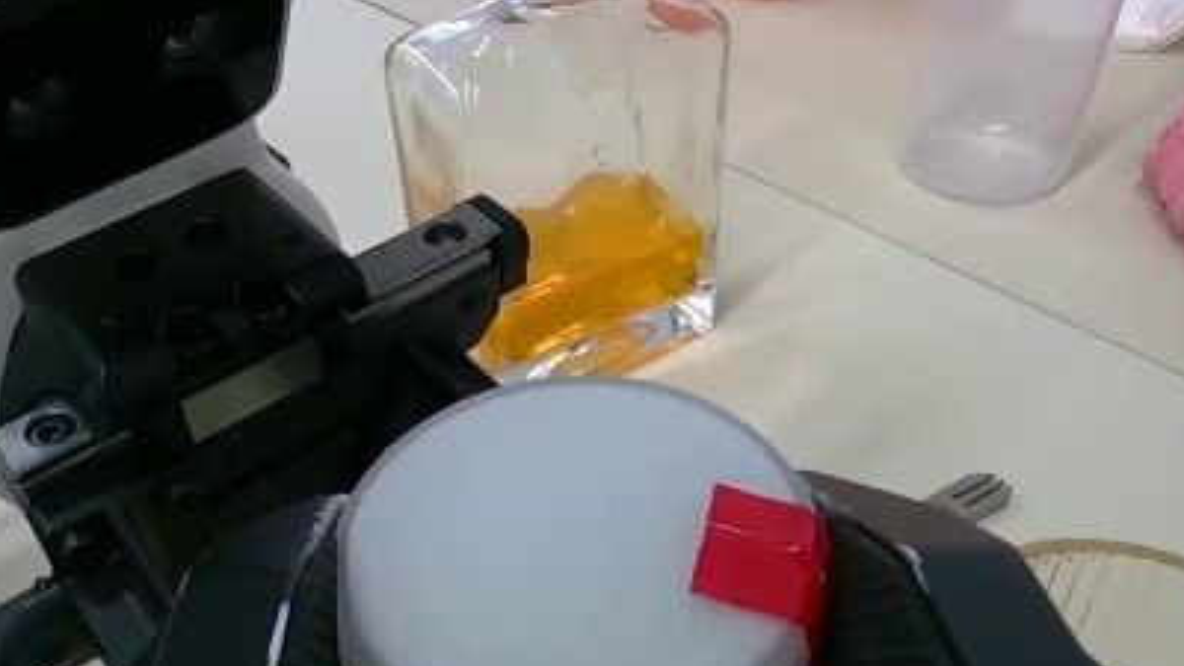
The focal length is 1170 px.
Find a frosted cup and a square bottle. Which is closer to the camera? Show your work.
Frosted cup: at (1016, 34), depth ≈ 40.9 cm
Square bottle: at (560, 182), depth ≈ 34.8 cm
Comparison: 34.8 < 40.9
Closer to the camera: square bottle
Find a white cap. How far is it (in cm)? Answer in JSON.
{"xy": [560, 552], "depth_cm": 8.4}
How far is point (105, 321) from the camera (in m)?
0.136
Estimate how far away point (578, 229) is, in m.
0.360
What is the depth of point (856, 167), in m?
0.476
